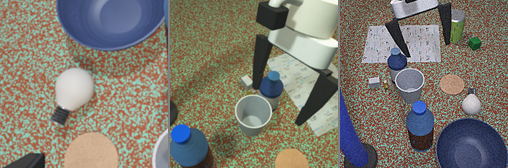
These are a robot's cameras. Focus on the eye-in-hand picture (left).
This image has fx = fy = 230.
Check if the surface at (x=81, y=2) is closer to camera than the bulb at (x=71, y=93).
no
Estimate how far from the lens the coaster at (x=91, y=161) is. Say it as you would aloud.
three hundred sixty millimetres
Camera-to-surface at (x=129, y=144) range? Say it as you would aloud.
three hundred forty-nine millimetres
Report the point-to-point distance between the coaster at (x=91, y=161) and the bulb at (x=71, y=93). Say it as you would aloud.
one hundred eight millimetres
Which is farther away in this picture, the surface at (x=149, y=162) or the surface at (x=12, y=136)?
the surface at (x=12, y=136)
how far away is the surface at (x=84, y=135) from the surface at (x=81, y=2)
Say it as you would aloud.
two hundred twenty-eight millimetres
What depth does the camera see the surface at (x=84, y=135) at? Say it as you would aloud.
three hundred seventy-four millimetres
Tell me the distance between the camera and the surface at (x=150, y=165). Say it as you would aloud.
three hundred thirty millimetres
